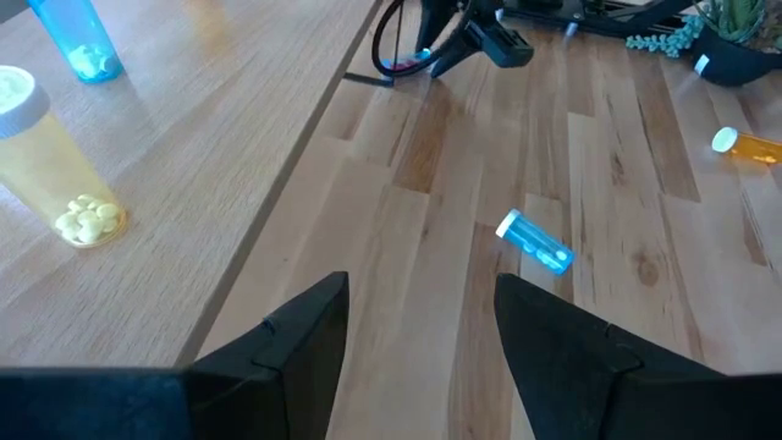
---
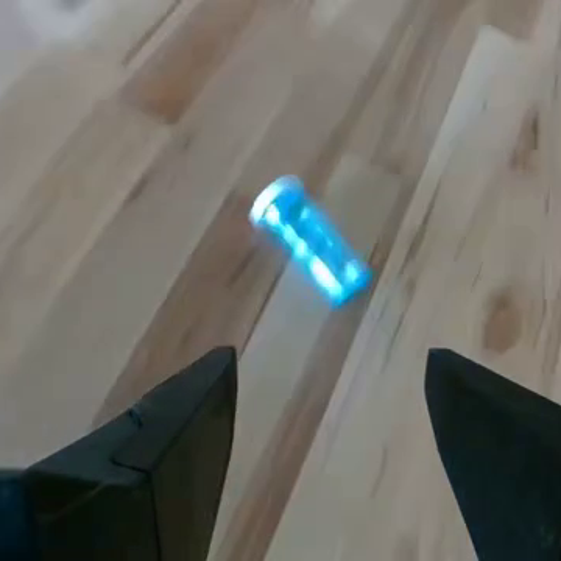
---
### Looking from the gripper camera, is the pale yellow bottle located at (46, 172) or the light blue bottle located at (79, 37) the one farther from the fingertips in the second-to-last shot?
light blue bottle

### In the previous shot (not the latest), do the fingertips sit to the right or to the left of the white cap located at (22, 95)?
right

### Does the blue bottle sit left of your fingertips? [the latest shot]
Yes.

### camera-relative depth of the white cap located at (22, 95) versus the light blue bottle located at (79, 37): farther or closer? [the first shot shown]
closer

